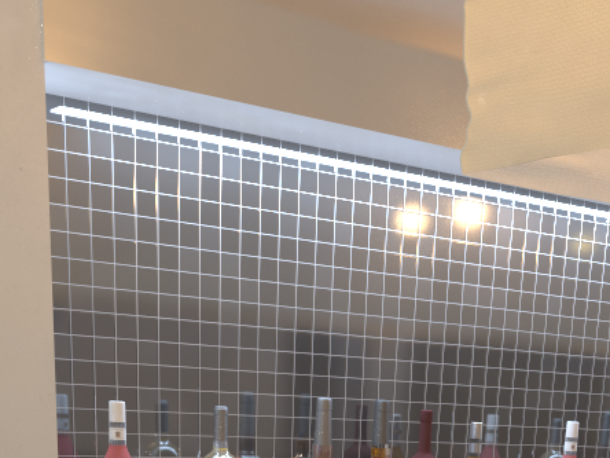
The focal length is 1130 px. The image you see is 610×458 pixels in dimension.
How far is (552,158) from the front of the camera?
772 millimetres

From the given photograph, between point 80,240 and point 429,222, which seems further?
point 429,222

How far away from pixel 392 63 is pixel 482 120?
0.72 meters

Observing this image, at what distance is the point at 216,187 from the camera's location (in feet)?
4.77

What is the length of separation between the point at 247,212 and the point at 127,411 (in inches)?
10.8

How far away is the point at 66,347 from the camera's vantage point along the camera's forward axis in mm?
1342

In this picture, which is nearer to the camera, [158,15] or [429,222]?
[158,15]

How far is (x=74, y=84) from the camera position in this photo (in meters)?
1.32

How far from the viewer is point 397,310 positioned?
5.17ft

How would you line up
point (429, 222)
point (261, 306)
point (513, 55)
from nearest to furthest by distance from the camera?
point (513, 55), point (261, 306), point (429, 222)

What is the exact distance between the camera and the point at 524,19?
0.70 meters

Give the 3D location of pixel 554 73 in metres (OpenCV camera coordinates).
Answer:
(0.13, -0.07, 0.68)

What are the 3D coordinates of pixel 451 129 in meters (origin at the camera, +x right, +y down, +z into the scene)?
(0.17, -0.10, 1.47)

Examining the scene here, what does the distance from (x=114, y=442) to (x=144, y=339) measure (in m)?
0.16

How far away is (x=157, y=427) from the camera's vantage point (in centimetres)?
139

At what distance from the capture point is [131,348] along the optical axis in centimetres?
138

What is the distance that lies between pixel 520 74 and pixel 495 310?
3.24 ft

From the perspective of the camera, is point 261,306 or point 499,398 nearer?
point 261,306

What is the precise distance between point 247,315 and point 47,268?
31 centimetres

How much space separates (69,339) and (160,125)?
0.82 ft

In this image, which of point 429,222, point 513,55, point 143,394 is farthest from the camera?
point 429,222

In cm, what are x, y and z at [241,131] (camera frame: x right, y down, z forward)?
(-7, -10, 147)

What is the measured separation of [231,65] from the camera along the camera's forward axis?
1330 millimetres
